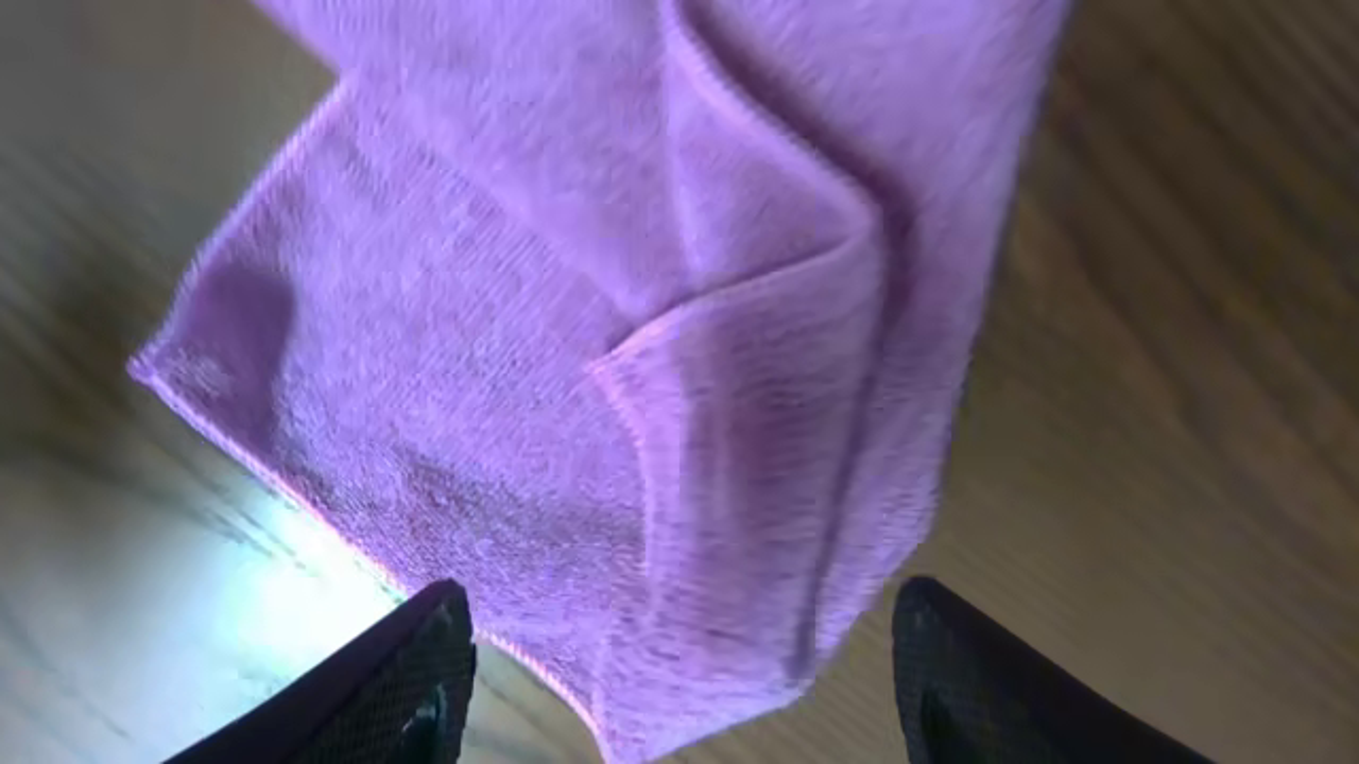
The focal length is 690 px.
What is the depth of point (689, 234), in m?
0.17
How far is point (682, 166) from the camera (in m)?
0.17
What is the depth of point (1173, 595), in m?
0.19
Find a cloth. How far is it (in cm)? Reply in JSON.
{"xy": [568, 330], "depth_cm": 17.8}
